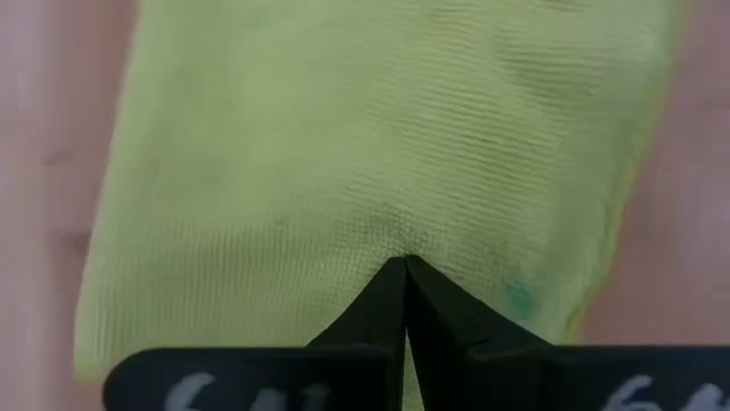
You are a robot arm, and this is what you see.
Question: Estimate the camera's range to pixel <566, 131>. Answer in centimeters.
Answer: The camera is 10.0 centimeters from pixel <566, 131>.

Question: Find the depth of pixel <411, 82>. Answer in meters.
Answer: The camera is 0.104 meters from pixel <411, 82>.

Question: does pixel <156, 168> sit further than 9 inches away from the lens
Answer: Nope.

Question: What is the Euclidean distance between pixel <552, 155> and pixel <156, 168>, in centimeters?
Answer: My estimate is 11.3 centimeters.

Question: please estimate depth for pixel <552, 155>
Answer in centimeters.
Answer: Roughly 10.1 centimeters.

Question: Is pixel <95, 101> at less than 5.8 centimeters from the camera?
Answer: Nope.

